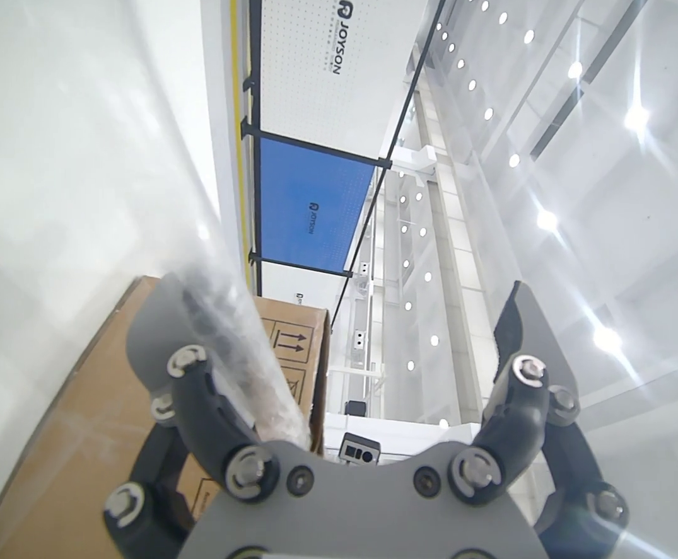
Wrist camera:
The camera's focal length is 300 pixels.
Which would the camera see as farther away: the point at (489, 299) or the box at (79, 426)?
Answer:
point at (489, 299)
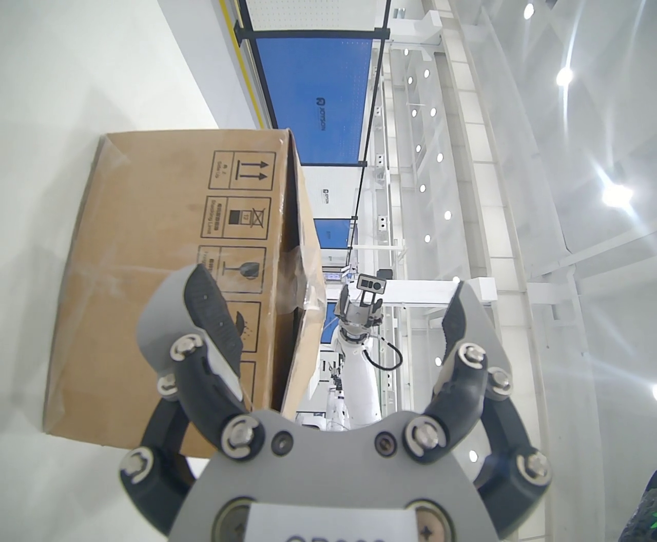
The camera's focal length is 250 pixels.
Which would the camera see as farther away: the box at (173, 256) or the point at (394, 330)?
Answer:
point at (394, 330)
